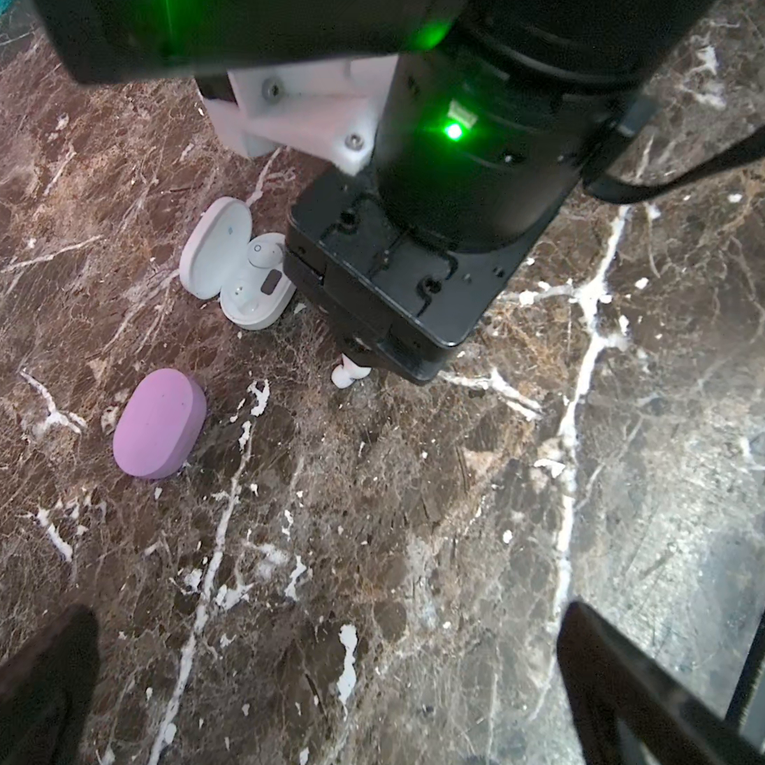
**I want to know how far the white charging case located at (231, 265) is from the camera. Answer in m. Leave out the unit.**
0.29

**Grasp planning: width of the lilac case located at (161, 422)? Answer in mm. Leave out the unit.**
44

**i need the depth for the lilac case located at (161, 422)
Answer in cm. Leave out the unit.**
26

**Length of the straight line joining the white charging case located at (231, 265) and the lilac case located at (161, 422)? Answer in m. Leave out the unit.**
0.10

